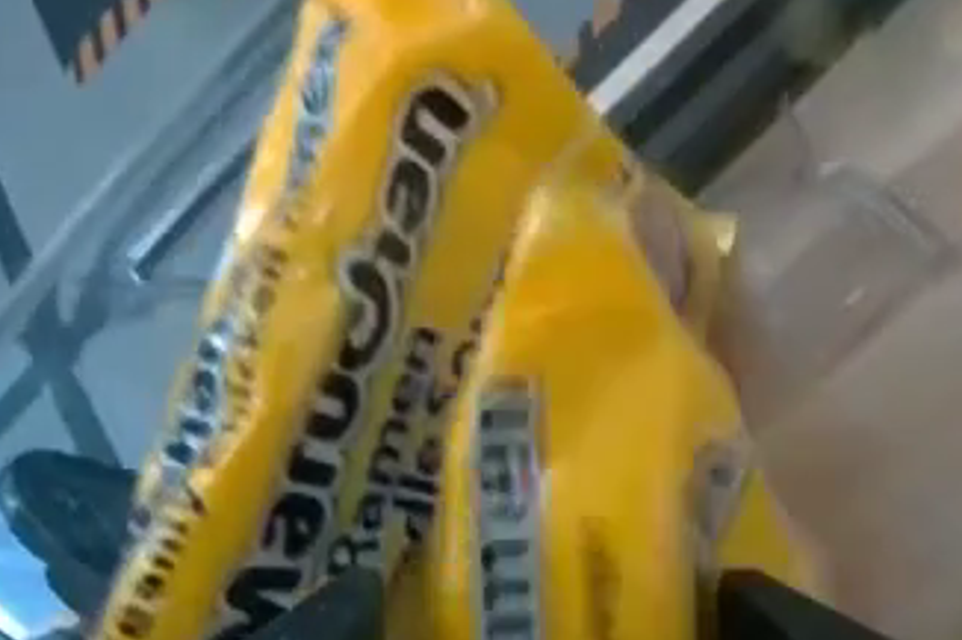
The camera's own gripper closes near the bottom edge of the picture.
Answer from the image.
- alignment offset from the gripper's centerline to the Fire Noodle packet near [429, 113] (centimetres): 1.5 to the left; 5.3 up
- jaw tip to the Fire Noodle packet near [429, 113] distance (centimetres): 6.4
